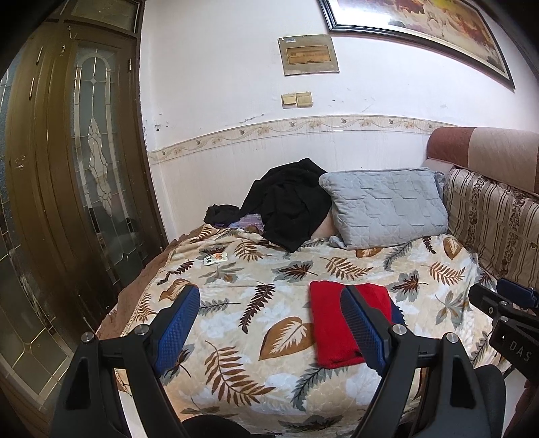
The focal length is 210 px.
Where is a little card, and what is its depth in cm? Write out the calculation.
Location: (215, 258)
Edges: (203, 261), (227, 255)
Size in the image = √((227 − 203)² + (261 − 255)²) = 25 px
Actual size ≈ 10.6 cm
Depth = focal length × actual size ÷ size in the image = 210 × 10.6 ÷ 25 = 89.0 cm
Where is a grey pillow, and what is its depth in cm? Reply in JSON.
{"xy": [384, 209], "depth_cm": 76.4}
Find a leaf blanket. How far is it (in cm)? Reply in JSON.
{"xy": [255, 323], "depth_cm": 50.0}
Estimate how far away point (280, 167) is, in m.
1.084
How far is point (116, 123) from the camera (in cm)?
89.7
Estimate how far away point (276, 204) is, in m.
0.964
